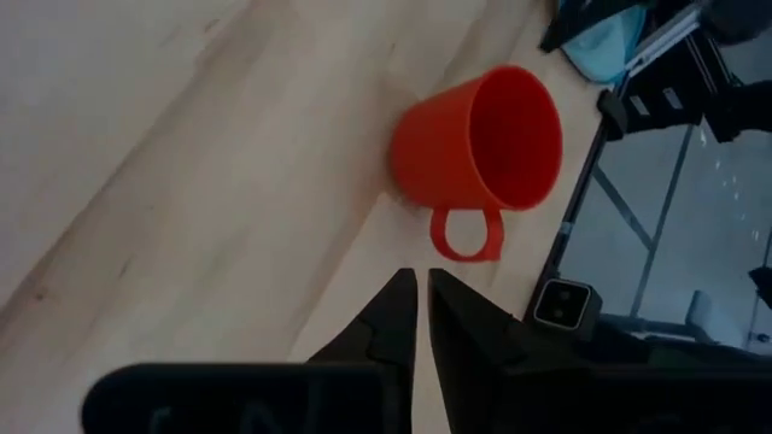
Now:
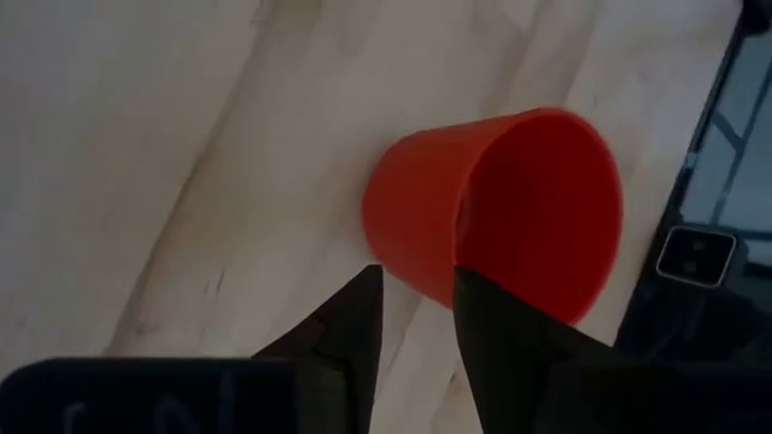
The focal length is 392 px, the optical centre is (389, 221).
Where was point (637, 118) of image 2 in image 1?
hidden
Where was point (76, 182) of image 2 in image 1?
[12, 153]
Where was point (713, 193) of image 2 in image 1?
[586, 258]
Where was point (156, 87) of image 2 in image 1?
[105, 91]
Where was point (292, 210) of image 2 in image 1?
[206, 210]
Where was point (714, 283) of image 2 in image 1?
[574, 326]
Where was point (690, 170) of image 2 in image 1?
[565, 236]
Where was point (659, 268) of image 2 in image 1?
[536, 313]
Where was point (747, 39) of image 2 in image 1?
[607, 140]
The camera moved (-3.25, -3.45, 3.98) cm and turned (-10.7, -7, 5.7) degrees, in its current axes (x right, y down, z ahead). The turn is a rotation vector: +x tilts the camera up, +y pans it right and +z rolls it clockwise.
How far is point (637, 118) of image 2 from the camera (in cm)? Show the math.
In image 1: hidden, so can't triangulate
Depth ~ 29.7 cm
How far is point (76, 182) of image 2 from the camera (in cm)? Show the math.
In image 1: (12, 153)
Lens distortion: small
With the camera's turn undone = (12, 153) rotated by (10.7, 7, -5.7) degrees = (75, 120)
Shift in y = 120 - 182 = -62 px
Pixels from centre = 120 - 221 = -101 px
Depth = (focal length * move down - pixels from centre * move ahead) / shift = (392 * (-3.45) - (-101) * 3.98) / (-62) = (-1352.4 - (-401.98)) / (-62) = -950.42 / (-62) = 15.3 cm
